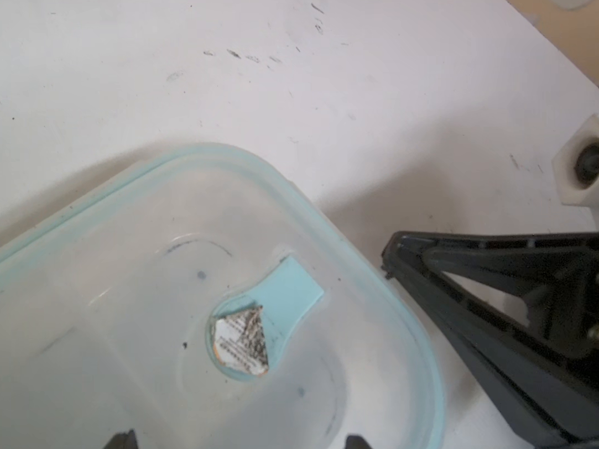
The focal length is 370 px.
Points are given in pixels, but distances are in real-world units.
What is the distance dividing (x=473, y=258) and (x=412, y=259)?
0.024m

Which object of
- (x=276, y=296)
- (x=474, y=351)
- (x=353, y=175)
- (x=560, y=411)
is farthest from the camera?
(x=353, y=175)

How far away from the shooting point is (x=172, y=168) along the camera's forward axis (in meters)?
0.210

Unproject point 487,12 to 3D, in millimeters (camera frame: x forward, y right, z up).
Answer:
(410, 179, 194)

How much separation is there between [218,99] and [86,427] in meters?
0.193

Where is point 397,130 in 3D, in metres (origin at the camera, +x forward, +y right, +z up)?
(0.289, 0.069, 0.063)

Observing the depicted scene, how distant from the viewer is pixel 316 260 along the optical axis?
21.6cm

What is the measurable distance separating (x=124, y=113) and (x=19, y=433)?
166 mm

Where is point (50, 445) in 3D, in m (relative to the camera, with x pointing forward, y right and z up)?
(0.133, -0.102, -0.085)

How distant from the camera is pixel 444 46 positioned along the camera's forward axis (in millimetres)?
358

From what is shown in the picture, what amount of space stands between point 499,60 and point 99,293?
38.3 cm

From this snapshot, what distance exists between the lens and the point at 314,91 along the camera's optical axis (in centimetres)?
27.8

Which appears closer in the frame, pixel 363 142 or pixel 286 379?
pixel 286 379

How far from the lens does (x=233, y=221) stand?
0.684ft

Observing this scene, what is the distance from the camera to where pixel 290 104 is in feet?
0.866

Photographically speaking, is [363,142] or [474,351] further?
[363,142]

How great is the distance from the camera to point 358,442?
91mm

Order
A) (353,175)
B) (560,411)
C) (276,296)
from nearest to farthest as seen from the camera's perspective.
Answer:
(560,411) < (276,296) < (353,175)

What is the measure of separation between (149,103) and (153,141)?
0.092 feet

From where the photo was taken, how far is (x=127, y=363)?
156 mm

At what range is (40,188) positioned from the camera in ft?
0.579

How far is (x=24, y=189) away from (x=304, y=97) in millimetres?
187
